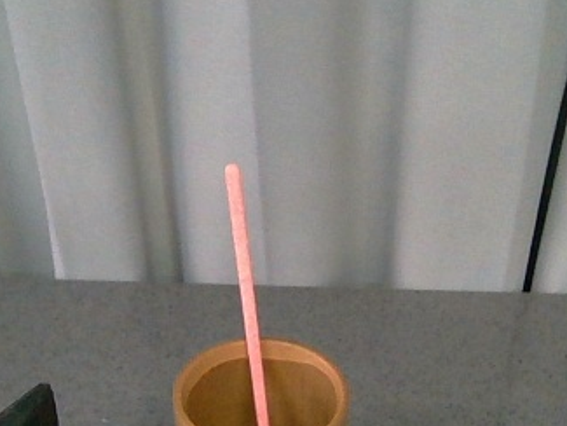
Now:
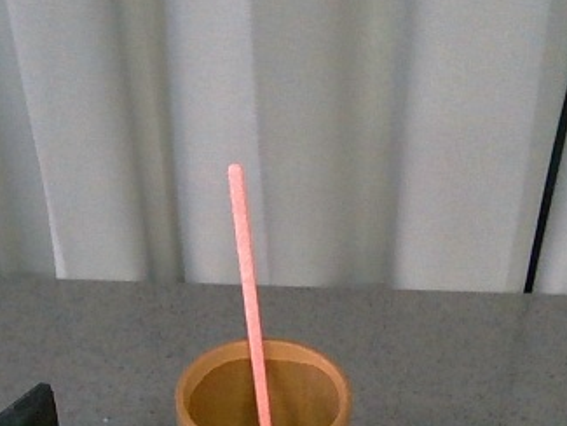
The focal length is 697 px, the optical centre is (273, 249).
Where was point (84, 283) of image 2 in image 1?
[83, 284]
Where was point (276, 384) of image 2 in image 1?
[274, 384]
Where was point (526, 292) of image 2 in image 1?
[524, 291]
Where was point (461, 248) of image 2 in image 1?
[459, 248]
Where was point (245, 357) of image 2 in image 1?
[242, 356]
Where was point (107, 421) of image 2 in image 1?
[106, 421]
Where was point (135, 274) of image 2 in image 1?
[133, 274]
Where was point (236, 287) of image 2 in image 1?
[234, 286]
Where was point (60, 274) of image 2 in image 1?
[58, 275]
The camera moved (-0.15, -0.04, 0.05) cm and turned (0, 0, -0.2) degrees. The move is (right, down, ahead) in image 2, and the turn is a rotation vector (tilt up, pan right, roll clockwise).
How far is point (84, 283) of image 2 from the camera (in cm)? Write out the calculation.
Match in image 1: (83, 284)
Lens distortion: small
With the camera's turn undone = (83, 284) rotated by (0, 0, 0.2) degrees = (83, 283)
Disparity in x = 83 - 84 = -1 px, too small to triangulate
Depth: about 66.0 cm
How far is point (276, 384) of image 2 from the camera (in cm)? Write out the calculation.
Match in image 1: (274, 384)
Lens distortion: small
With the camera's turn undone = (274, 384) rotated by (0, 0, 0.2) degrees = (274, 384)
Disparity in x = 274 - 276 = -2 px, too small to triangulate
Depth: about 35.9 cm
